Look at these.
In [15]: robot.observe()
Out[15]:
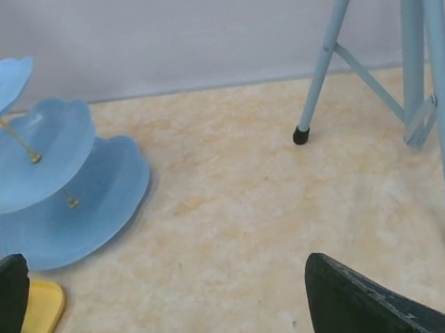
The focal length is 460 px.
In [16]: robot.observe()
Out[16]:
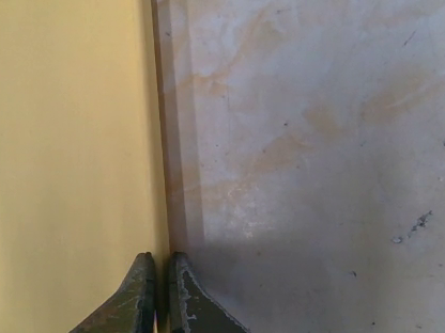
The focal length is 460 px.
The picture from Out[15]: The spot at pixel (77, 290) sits 0.57 meters from the camera.
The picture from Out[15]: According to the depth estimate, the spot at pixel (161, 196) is 0.64 meters from the camera.
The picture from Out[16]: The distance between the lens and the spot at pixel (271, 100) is 0.13 meters.
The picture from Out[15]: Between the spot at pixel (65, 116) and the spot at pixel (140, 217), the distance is 0.17 meters.
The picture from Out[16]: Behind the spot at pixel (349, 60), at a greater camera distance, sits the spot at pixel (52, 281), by 0.05 meters.
